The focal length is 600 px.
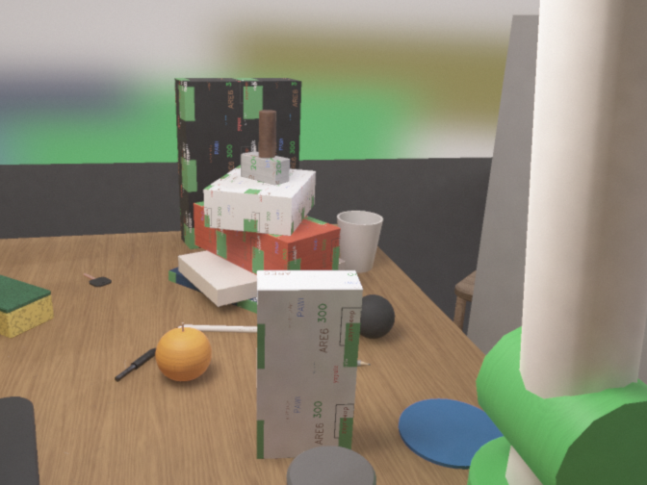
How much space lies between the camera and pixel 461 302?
1713 mm

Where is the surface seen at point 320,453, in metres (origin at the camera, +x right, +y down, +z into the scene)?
(-0.002, 0.138, 0.389)

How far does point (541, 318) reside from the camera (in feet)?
1.351

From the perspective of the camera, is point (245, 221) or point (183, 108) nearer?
point (245, 221)

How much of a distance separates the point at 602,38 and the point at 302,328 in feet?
1.016

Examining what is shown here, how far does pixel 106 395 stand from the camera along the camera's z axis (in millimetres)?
632

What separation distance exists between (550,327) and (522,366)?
0.190ft

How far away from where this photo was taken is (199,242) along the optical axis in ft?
3.060

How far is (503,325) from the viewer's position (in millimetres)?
1259

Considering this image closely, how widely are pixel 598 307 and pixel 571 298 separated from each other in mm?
17

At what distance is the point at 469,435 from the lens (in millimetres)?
590

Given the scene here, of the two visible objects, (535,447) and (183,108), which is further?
(183,108)

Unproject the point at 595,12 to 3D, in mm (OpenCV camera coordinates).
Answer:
(148, -126, 325)

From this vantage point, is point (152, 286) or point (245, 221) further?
point (152, 286)

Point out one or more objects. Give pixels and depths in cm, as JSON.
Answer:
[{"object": "plug", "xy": [137, 364], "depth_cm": 67.7}, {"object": "ball", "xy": [375, 317], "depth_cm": 74.1}, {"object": "cup", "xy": [359, 239], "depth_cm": 94.8}, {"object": "coaster", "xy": [446, 431], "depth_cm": 59.4}]

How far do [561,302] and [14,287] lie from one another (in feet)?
2.223

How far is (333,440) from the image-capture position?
552 millimetres

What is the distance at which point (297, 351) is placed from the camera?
51.5 centimetres
